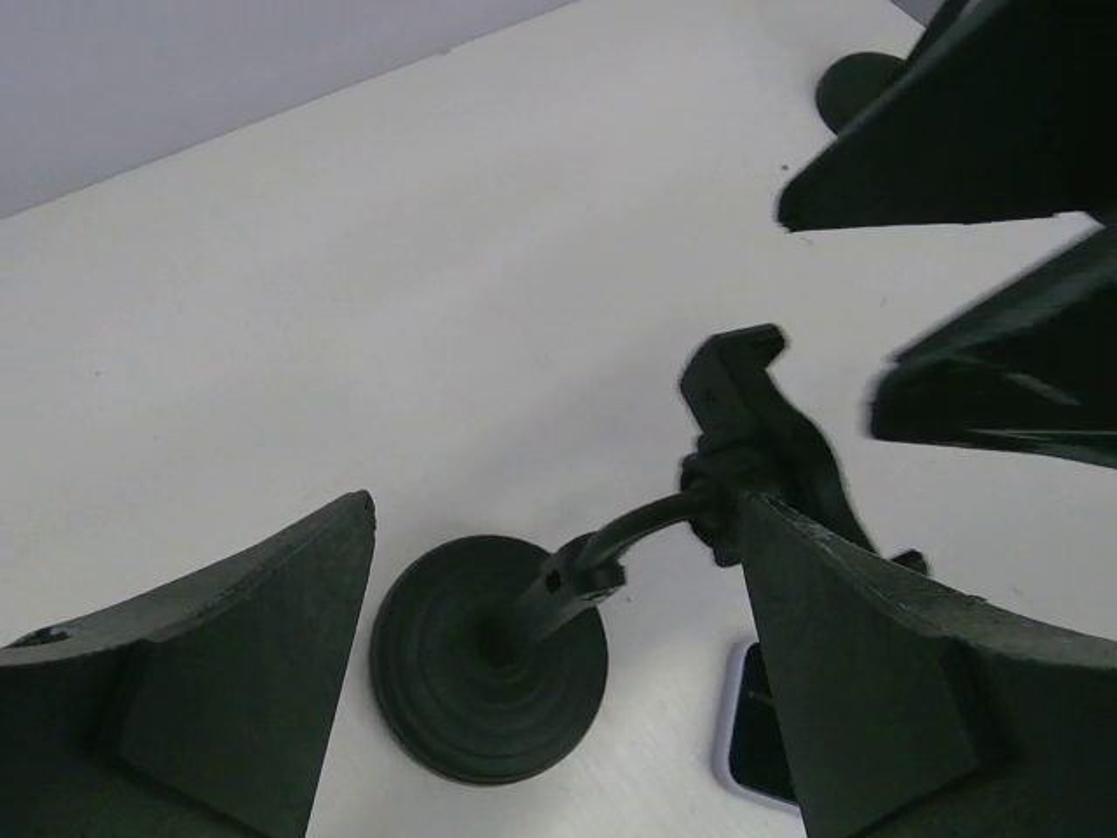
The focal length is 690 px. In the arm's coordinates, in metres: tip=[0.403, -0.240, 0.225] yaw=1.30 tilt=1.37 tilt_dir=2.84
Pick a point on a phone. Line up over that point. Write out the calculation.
Phone: at (751, 758)
Where the gripper would land: (504, 657)
Error right in the image ≈ 0.118 m
Error up in the image ≈ -0.043 m
Image right, in the arm's axes = (cos(yaw), sin(yaw)) = (cos(1.30), sin(1.30)) = (0.267, 0.964)
Image up, in the arm's axes = (-sin(yaw), cos(yaw)) = (-0.964, 0.267)
Move = error right × image right + error up × image up = 0.118 × (0.267, 0.964) + (-0.043) × (-0.964, 0.267) = (0.073, 0.102) m
Target = tip + move = (0.403, -0.240) + (0.073, 0.102) = (0.476, -0.138) m
Distance to move = √(0.073² + 0.102²) = 0.125 m
Lined up before the move (within 0.02 m)? 0.125 ≥ 0.02, so no
